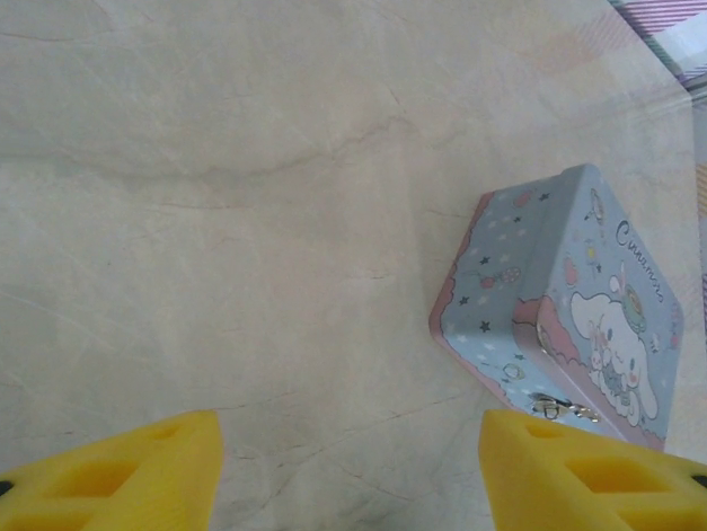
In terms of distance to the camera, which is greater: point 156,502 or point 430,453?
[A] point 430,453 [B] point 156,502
[A]
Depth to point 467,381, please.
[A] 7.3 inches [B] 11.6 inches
[B]
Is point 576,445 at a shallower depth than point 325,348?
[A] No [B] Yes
[B]
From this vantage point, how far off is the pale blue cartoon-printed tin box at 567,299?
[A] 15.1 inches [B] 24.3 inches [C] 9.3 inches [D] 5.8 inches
[C]
